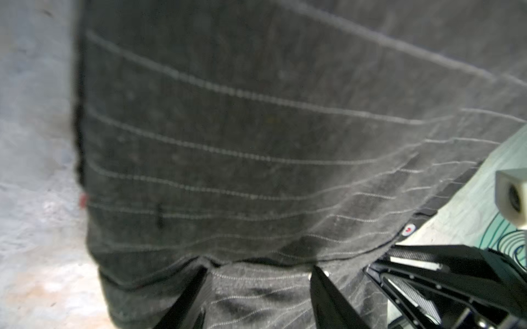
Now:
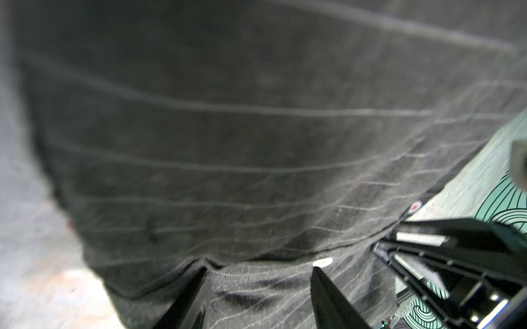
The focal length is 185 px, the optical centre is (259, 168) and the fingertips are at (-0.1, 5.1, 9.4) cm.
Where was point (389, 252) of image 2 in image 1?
[380, 273]
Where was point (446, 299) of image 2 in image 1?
[437, 325]
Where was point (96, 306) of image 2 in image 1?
[76, 321]
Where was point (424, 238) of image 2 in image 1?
[417, 263]
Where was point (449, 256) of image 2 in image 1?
[438, 279]
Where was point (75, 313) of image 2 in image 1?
[54, 327]
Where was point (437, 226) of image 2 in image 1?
[430, 254]
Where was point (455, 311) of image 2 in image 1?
out of view
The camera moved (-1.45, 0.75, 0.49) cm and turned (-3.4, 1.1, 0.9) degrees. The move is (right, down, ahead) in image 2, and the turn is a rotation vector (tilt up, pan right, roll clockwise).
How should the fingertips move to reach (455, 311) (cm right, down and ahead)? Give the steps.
Same point in image 1: out of view, so can't triangulate
Depth: about 13.7 cm
Right of the camera: about 14.6 cm
Down from the camera: about 9.9 cm
Offset = (right, down, depth) - fingertips = (14.6, 9.9, 13.7) - (-0.1, 5.1, 9.4) = (14.7, 4.8, 4.3) cm
Between the fingers? no
